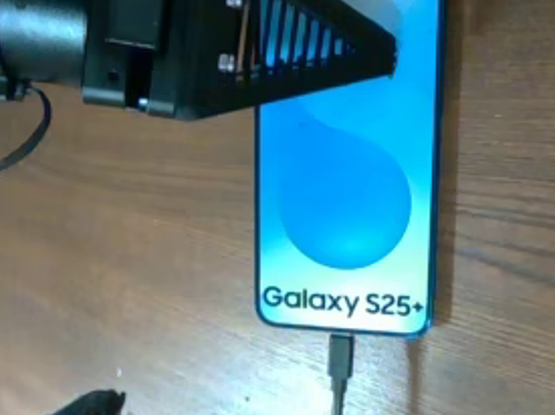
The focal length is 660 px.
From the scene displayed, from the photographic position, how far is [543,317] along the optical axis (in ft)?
0.767

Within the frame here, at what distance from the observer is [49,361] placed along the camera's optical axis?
1.864 ft

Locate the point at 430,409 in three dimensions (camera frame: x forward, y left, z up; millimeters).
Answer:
(278, -67, -87)

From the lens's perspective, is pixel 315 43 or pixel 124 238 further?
pixel 124 238

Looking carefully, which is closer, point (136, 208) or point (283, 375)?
point (283, 375)

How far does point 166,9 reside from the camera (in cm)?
21.3

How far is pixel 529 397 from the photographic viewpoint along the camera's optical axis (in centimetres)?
24.2

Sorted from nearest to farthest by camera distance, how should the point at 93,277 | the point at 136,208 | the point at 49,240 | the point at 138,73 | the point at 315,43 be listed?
1. the point at 138,73
2. the point at 315,43
3. the point at 136,208
4. the point at 93,277
5. the point at 49,240

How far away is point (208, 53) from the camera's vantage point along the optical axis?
22.1 centimetres

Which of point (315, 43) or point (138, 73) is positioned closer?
point (138, 73)

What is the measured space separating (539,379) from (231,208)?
0.627 ft

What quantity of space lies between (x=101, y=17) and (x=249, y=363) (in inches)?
8.67

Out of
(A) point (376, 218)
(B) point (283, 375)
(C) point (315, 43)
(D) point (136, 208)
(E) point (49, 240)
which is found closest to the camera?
(C) point (315, 43)

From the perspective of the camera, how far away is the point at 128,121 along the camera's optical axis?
44.0 cm

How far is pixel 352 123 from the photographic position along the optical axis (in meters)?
0.268

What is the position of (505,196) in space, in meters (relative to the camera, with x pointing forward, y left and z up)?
(0.241, -0.087, 0.004)

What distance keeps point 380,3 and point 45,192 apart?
0.368m

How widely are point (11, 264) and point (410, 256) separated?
444mm

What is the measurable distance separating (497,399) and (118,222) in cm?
29.3

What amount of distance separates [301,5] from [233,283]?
0.185m

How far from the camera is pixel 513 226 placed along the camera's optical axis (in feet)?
0.786

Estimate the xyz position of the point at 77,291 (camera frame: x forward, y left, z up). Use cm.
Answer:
(51.6, 14.6, -6.2)

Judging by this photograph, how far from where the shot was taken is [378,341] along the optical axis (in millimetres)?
296
